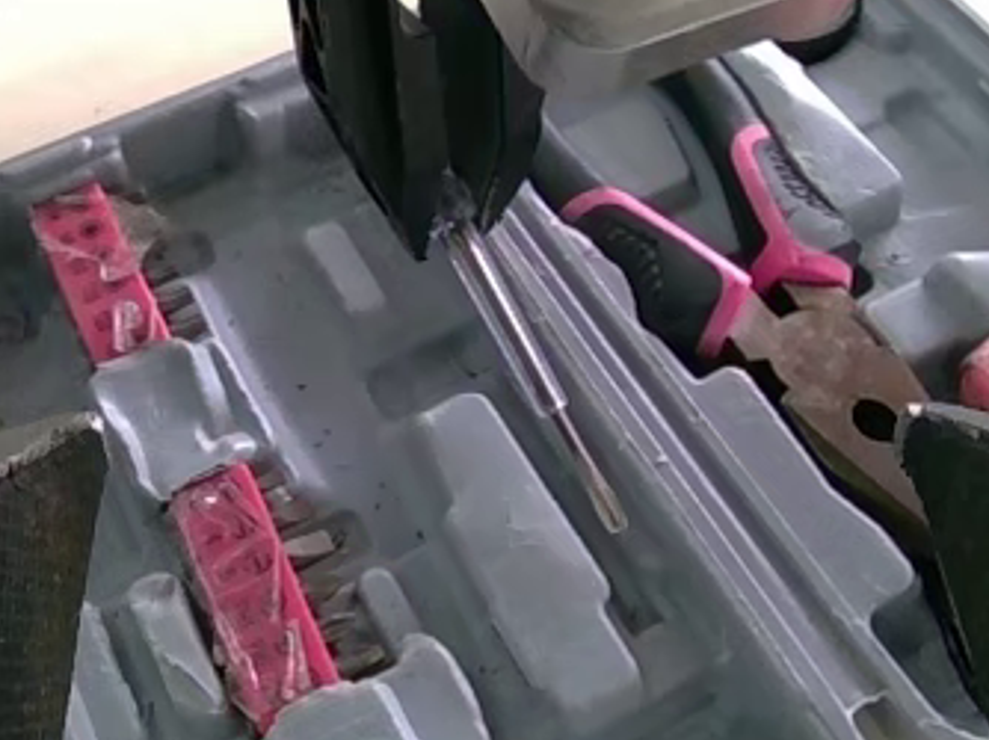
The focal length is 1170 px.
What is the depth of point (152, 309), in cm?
23.7
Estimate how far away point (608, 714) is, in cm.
19.5
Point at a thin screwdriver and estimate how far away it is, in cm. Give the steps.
Location: (472, 253)
Endpoints: (456, 220), (608, 531)
Span in pixels = √((608 − 456)² + (531 − 220)²) = 346 px
Actual span ≈ 6.3 cm
Depth = focal length × actual span / span in pixels = 1170 × 6.3 / 346 = 21.3 cm
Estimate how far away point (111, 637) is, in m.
0.209
